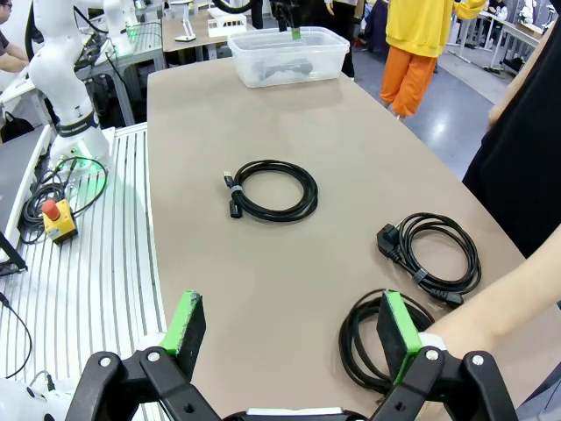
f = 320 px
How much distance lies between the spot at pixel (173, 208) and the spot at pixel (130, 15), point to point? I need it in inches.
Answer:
Approx. 99 in
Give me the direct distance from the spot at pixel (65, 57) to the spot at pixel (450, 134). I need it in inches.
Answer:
Approx. 104 in
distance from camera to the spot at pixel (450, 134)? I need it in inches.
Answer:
Approx. 93 in
